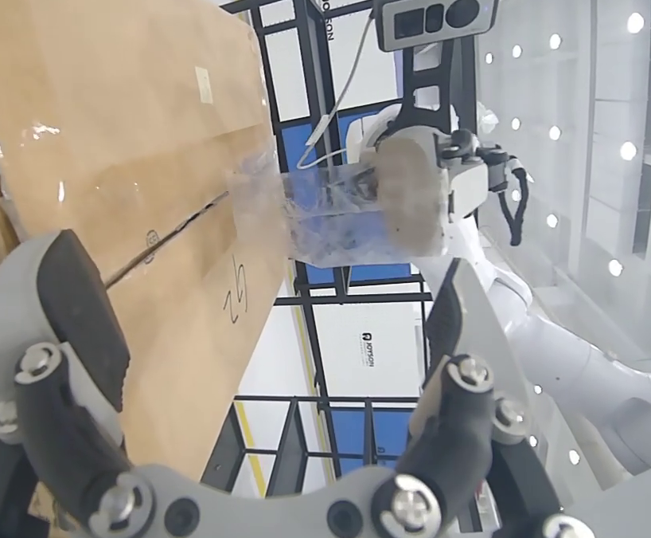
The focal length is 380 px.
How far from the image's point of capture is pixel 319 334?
11.793ft

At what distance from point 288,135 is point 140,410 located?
3.084m

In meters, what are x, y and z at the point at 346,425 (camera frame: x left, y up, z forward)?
(-0.197, -1.492, 3.781)

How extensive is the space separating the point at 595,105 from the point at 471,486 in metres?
5.947

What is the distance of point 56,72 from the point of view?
0.328 ft

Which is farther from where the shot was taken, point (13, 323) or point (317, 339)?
point (317, 339)

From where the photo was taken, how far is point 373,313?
348.2 centimetres

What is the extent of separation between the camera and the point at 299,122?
113.96 inches

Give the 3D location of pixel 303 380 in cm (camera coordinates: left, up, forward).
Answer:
(19.5, -98.3, 342.7)

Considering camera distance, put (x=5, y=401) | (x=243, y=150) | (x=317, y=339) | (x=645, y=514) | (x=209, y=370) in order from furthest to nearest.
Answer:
(x=317, y=339) > (x=645, y=514) > (x=243, y=150) > (x=209, y=370) > (x=5, y=401)

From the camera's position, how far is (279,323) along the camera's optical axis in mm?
2913

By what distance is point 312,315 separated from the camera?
135.74 inches

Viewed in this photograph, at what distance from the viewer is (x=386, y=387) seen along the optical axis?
3796 millimetres

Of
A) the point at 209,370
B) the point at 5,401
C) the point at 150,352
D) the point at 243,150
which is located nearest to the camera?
the point at 5,401

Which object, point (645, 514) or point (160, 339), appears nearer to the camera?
point (160, 339)

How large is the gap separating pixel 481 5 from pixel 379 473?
24.2 centimetres

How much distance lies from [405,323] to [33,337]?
354.5cm

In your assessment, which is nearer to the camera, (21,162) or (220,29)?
(21,162)

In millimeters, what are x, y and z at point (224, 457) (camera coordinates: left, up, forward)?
(463, -878, 1749)

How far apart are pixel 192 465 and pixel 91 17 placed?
19.5 centimetres

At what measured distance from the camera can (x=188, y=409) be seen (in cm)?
18.0

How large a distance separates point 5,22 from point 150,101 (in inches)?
2.74

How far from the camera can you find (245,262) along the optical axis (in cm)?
27.3
